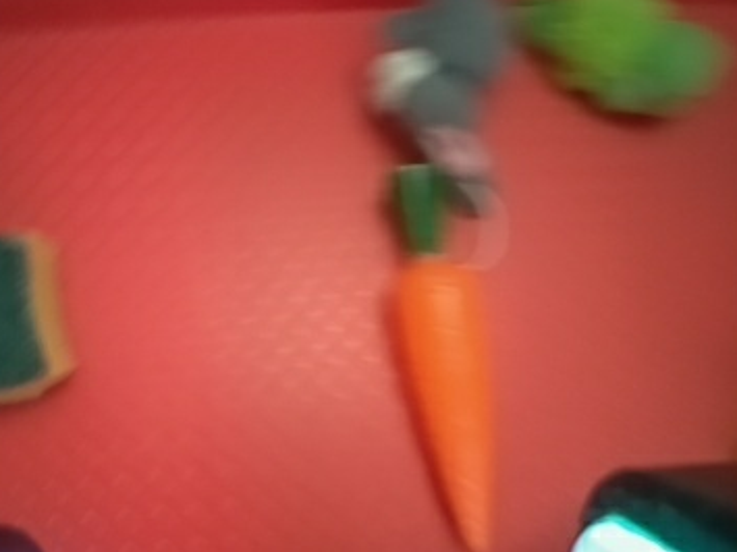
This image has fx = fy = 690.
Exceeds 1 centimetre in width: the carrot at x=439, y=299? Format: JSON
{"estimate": true}
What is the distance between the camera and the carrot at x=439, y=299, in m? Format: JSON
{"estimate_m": 0.225}
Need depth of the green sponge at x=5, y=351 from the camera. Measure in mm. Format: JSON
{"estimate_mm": 204}
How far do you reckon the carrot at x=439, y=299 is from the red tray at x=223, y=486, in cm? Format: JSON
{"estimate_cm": 9.6}
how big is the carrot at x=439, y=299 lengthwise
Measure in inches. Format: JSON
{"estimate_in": 3.8}
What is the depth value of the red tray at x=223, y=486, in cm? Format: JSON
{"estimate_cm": 23.2}
